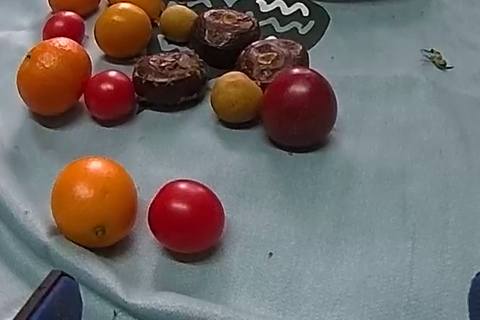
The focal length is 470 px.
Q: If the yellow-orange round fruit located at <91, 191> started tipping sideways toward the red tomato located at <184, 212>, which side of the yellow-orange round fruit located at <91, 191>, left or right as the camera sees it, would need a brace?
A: Right
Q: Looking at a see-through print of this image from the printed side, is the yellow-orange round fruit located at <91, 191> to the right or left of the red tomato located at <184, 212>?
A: Left
